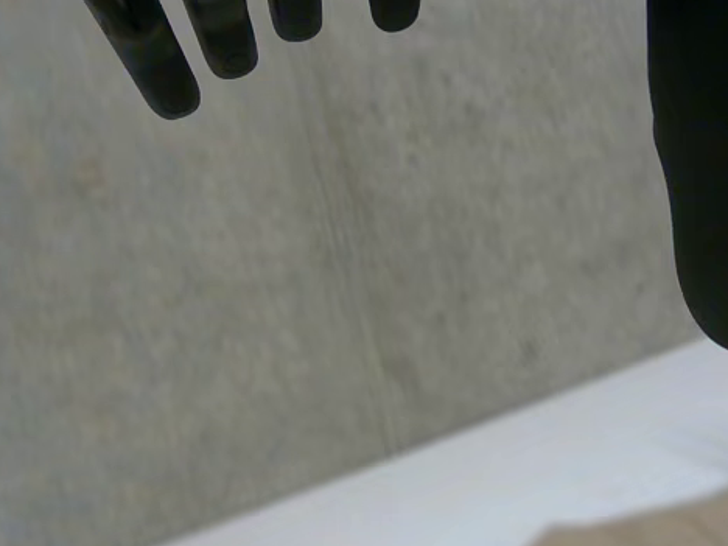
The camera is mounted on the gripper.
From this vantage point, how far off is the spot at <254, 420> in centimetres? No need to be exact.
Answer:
72
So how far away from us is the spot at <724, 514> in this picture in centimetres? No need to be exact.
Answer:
44
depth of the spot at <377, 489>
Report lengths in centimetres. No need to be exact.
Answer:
69
